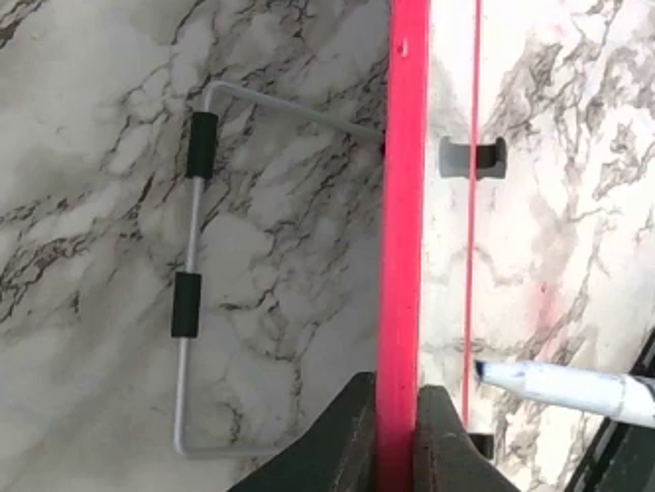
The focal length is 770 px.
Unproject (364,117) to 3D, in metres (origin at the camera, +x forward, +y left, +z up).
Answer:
(0.384, -0.019, 0.063)

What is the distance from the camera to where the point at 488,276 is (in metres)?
0.43

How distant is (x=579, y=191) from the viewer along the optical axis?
0.49 m

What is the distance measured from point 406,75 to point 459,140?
308 millimetres

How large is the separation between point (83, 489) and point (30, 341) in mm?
58

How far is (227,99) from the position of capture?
340 millimetres

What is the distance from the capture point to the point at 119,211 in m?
0.31

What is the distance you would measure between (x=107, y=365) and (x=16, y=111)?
0.316 ft

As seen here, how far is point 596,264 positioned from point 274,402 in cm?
25.9

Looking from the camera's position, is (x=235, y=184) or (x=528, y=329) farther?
(x=528, y=329)

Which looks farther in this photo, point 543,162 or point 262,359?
point 543,162

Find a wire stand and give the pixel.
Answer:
(195, 298)

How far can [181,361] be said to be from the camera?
12.49 inches

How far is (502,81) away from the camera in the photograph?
0.45 m

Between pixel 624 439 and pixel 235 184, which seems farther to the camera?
pixel 624 439

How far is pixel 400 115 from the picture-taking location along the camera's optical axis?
121 millimetres

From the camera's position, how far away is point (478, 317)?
423mm

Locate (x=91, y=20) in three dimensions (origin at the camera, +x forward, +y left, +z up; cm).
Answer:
(30.8, 8.7, 8.4)
